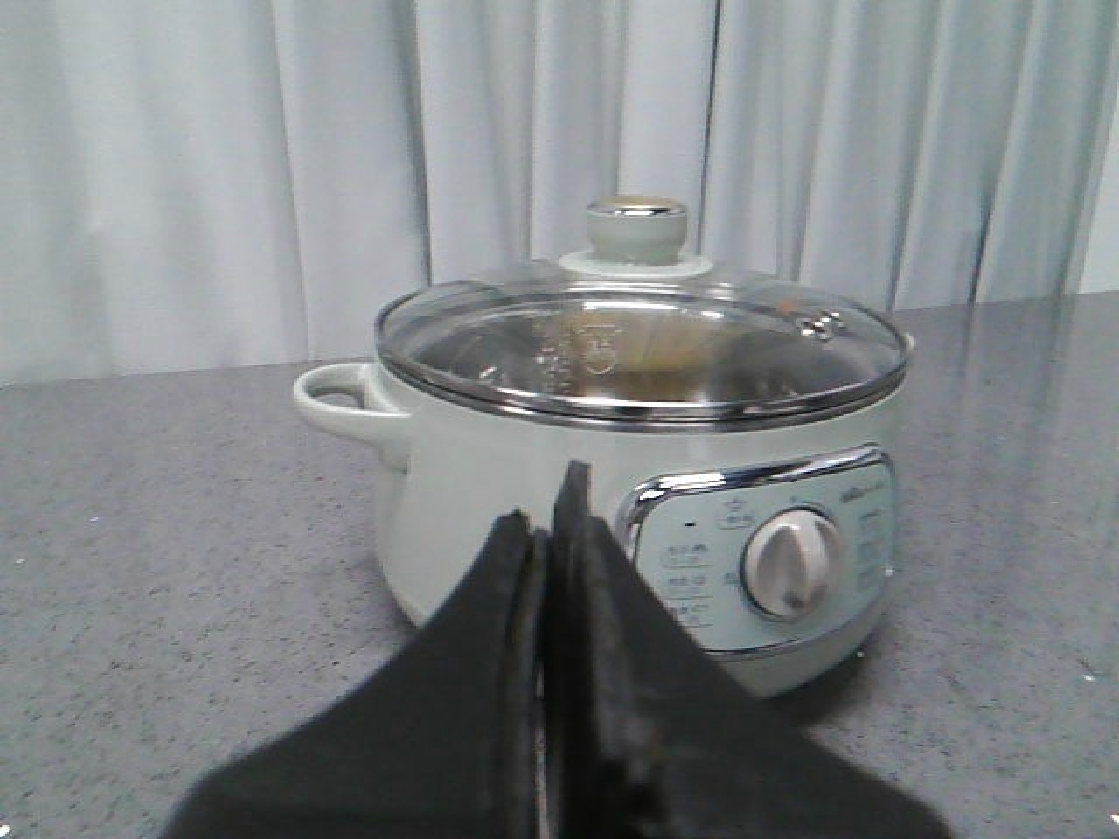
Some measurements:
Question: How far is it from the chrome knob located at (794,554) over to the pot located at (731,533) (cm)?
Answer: About 2.3 centimeters apart.

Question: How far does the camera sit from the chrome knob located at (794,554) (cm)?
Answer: I'd estimate 29.8 centimeters.

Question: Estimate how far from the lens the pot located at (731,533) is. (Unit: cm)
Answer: I'd say 29.6 centimeters.

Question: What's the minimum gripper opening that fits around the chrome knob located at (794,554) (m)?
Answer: Somewhere near 0.039 meters.

